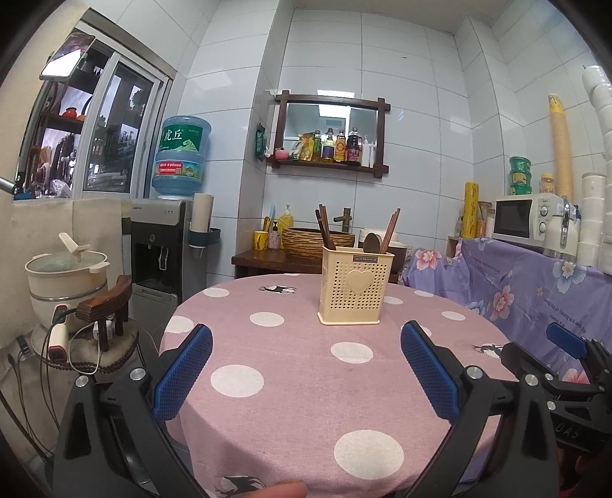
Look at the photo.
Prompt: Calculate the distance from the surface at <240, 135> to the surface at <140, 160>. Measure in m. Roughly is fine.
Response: 0.55 m.

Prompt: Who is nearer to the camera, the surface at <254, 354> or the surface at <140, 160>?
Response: The surface at <254, 354>.

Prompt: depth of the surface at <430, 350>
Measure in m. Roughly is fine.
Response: 0.08 m.

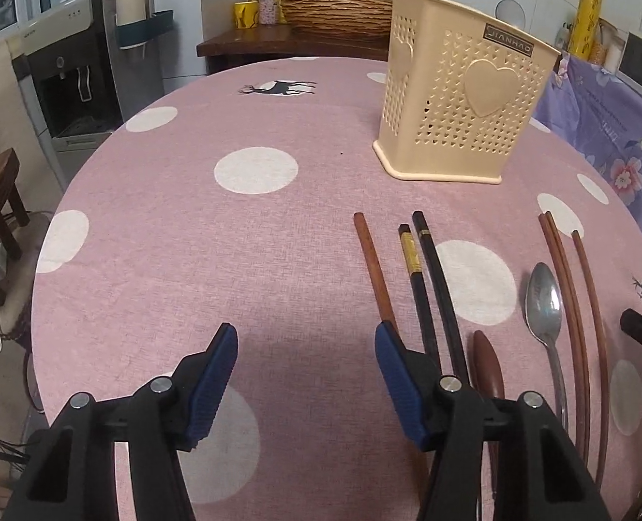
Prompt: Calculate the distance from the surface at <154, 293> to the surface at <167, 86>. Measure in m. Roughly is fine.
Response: 0.93 m.

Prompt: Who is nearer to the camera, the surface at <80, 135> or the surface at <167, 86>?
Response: The surface at <80, 135>.

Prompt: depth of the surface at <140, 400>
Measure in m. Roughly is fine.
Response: 0.06 m.

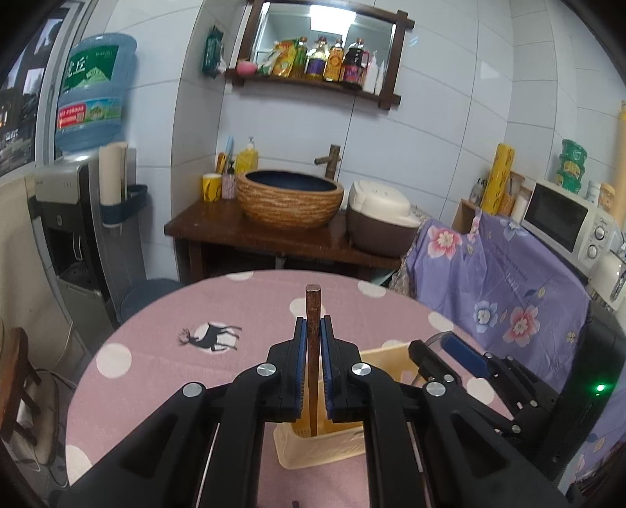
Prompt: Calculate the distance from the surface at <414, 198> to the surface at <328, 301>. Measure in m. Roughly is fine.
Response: 0.88 m.

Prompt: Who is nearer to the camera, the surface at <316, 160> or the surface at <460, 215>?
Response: The surface at <316, 160>.

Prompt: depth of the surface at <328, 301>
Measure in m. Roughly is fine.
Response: 0.50 m.

